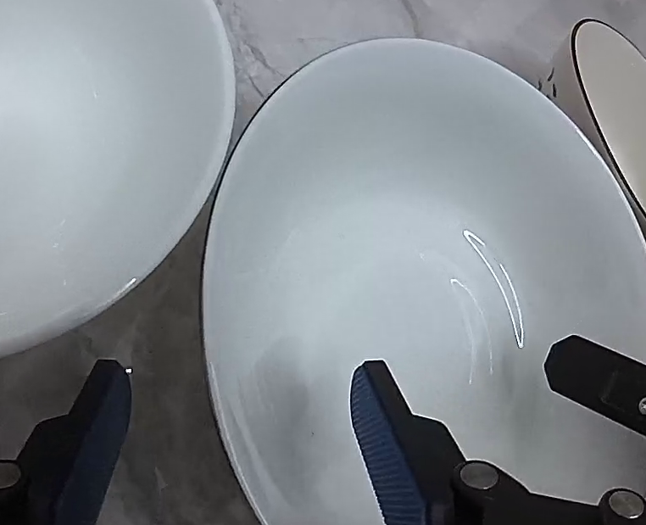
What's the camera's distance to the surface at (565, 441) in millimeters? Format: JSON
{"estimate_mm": 161}

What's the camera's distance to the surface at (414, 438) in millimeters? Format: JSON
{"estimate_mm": 92}

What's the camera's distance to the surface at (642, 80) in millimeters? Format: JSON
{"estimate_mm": 211}

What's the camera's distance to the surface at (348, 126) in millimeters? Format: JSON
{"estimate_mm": 140}

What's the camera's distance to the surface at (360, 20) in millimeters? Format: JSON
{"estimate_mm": 213}

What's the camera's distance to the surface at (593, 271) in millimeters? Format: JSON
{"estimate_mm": 165}

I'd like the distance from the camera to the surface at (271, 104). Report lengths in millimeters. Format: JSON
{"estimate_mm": 105}

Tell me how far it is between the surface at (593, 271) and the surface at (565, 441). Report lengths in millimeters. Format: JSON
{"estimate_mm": 58}

